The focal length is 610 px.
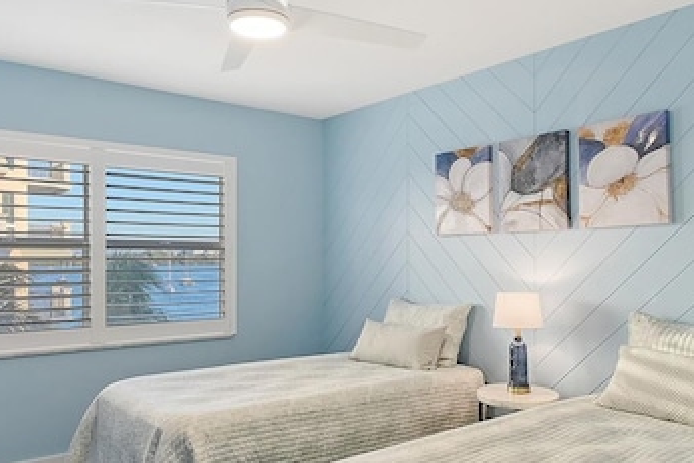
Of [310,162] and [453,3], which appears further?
[310,162]

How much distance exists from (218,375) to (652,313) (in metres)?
2.20

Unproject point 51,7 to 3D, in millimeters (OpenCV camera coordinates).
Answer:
(-1338, -1009, 2742)

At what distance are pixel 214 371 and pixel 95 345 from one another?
3.09ft

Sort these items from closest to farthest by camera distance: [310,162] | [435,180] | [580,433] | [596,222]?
1. [580,433]
2. [596,222]
3. [435,180]
4. [310,162]

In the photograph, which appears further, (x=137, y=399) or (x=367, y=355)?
(x=367, y=355)

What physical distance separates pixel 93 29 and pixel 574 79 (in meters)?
2.48

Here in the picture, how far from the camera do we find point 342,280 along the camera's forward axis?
15.5ft

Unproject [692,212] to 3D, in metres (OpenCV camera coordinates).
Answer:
(1.58, -0.08, 2.84)

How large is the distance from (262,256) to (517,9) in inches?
98.6

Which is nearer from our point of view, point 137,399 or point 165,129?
point 137,399

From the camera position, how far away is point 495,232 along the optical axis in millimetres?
3664

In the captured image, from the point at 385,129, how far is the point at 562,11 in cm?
170

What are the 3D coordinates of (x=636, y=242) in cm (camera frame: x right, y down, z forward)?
(142, 6, 303)

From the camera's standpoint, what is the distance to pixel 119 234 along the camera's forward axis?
3891 millimetres

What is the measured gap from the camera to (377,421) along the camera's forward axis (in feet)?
9.47

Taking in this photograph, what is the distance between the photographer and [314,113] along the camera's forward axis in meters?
4.76

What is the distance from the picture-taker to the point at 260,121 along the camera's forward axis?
4.58 m

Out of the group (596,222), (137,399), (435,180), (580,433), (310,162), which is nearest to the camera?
(580,433)

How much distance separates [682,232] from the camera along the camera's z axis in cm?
287

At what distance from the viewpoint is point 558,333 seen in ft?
10.9

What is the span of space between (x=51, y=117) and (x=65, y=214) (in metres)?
0.58

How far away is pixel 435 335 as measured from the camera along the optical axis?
3.52 metres
